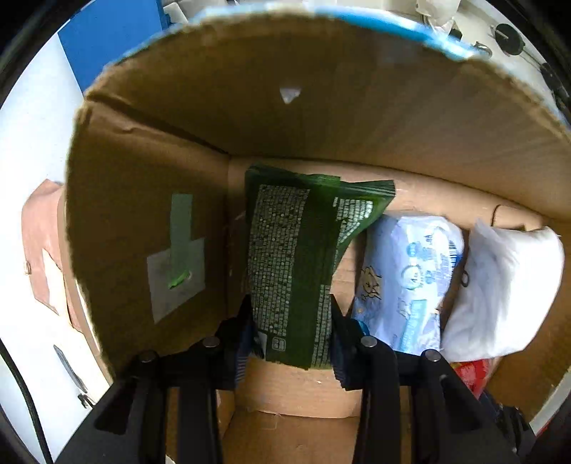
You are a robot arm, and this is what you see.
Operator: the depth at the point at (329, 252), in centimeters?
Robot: 9.1 cm
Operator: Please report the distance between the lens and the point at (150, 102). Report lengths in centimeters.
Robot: 4.8 cm
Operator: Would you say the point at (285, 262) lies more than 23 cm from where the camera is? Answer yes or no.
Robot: No
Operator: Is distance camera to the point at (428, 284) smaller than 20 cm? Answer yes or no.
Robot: Yes
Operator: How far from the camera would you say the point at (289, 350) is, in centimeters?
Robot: 9.6 cm
